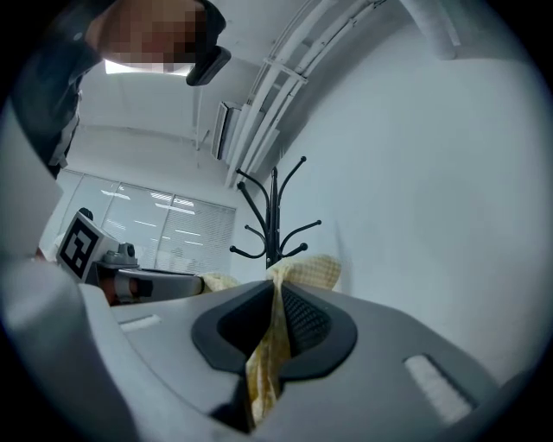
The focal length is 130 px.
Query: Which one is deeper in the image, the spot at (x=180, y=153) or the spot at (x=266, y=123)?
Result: The farther one is the spot at (x=180, y=153).
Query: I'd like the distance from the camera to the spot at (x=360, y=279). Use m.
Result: The depth is 0.47 metres.
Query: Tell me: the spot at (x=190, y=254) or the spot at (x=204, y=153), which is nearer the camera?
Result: The spot at (x=190, y=254), it seems.
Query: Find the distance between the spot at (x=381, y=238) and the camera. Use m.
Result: Approximately 0.44 metres.
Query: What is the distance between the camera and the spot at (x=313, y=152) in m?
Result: 1.02 metres.
